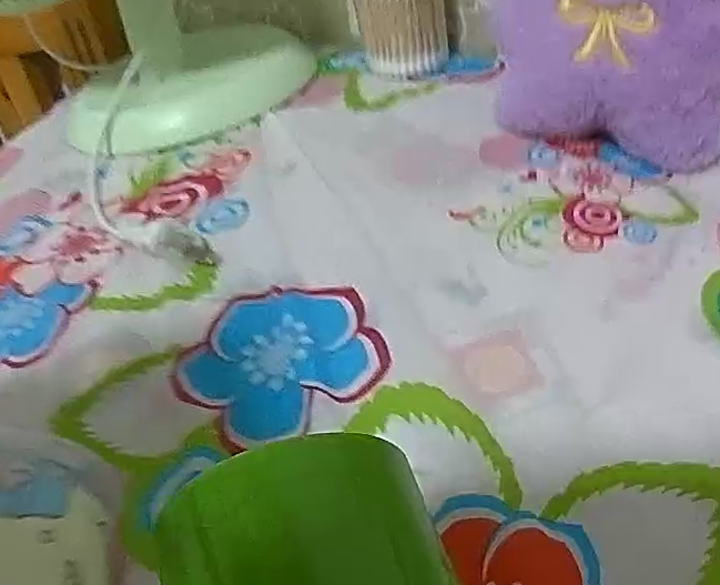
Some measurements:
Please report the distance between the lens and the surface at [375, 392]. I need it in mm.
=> Roughly 227mm.
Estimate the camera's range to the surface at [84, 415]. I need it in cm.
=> Approximately 23.7cm.
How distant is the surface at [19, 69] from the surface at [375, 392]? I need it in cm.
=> The distance is about 58.3cm.
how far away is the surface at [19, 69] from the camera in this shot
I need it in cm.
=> Somewhere near 61.0cm.
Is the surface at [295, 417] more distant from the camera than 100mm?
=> Yes.
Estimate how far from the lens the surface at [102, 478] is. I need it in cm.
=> Close to 21.2cm.
